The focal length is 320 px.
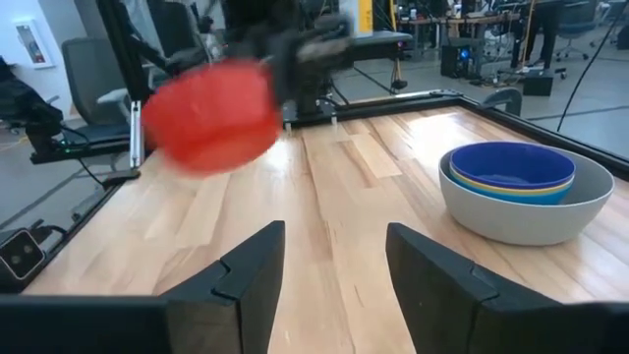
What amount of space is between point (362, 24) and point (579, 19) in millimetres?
4485

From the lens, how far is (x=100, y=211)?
490mm

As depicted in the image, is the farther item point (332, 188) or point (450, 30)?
point (450, 30)

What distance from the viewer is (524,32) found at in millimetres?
3919

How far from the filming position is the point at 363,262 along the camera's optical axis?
0.331 meters

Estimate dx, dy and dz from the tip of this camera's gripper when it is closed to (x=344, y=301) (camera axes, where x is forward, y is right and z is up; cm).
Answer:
(17.9, 1.9, -9.3)

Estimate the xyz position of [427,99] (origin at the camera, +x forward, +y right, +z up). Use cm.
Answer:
(80.2, 29.2, 19.9)

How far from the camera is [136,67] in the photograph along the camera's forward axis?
67.3cm

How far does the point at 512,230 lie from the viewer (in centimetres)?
30.7

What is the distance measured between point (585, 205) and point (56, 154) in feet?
3.166

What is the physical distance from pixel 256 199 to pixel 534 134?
0.497 metres

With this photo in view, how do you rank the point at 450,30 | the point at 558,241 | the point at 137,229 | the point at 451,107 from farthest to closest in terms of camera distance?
the point at 450,30 > the point at 451,107 > the point at 137,229 > the point at 558,241

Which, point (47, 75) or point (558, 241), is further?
point (47, 75)

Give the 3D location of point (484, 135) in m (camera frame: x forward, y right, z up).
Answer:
(0.598, 0.326, 0.082)

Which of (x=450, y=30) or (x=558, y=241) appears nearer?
(x=558, y=241)

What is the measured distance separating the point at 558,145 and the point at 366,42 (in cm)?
73.2

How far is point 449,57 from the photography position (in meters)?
4.238

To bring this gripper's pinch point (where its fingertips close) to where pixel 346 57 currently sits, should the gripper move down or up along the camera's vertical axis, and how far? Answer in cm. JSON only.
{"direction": "up", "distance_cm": 14.5}

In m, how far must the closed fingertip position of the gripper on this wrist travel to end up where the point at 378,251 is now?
0.249

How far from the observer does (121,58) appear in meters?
0.658

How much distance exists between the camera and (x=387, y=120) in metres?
0.740

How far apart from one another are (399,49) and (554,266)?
100.7cm

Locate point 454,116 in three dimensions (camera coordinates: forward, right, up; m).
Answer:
(0.716, 0.323, 0.140)

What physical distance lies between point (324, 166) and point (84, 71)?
2.297 m

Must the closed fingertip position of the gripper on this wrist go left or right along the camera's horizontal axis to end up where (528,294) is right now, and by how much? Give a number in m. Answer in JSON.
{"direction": "right", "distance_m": 0.031}

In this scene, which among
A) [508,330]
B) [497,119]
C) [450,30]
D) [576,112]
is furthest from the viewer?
[450,30]

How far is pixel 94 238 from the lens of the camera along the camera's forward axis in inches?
16.68
